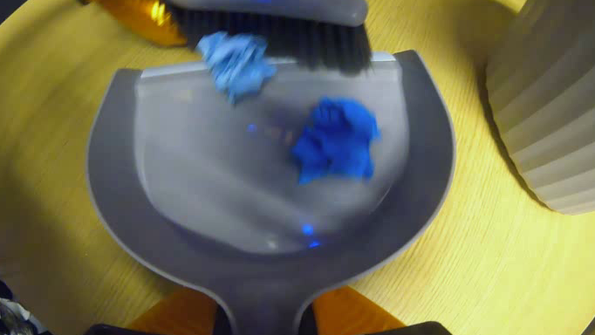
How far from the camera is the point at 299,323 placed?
9.3 centimetres

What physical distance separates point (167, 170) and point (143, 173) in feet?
0.055

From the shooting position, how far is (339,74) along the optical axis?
0.536 ft

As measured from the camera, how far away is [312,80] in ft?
0.537

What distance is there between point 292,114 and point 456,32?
0.548 feet

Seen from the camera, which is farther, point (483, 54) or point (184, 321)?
point (483, 54)

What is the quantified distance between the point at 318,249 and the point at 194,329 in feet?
0.267

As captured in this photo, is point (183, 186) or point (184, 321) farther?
point (183, 186)

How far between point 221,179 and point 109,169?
0.067 meters

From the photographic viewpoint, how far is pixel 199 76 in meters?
0.162

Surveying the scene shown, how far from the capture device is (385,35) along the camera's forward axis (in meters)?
0.175

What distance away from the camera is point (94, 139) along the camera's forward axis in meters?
0.127

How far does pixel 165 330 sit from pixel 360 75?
0.180 m

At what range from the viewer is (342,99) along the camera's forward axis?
0.162m

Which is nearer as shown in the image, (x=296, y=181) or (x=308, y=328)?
(x=308, y=328)

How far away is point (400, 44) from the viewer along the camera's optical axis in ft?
0.570

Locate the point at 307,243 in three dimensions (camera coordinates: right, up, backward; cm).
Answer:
(0.6, -4.7, -14.8)

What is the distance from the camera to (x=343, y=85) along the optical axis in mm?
163

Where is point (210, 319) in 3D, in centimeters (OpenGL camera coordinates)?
(-3.1, -6.8, -9.0)

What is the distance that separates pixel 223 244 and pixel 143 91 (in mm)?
125

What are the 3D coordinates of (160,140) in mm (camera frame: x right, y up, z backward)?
(-85, 18, -158)
